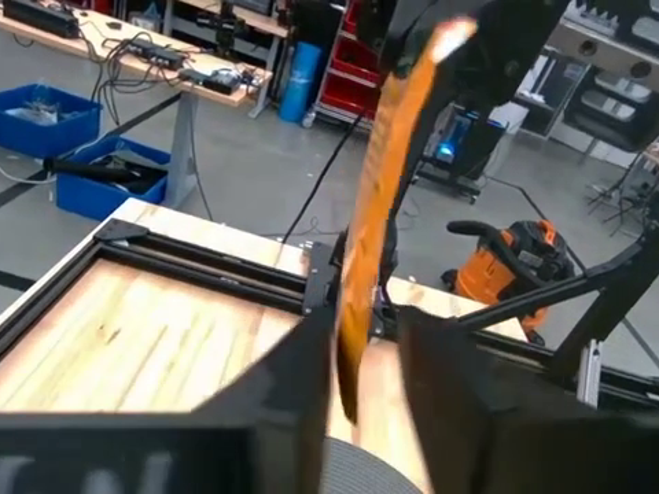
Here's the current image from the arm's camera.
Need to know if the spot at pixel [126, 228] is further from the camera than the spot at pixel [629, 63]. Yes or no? Yes.
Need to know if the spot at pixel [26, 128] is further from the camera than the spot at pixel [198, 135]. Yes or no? No.
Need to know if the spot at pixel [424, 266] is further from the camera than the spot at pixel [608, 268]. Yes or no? Yes.
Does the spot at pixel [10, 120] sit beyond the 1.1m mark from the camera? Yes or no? Yes.
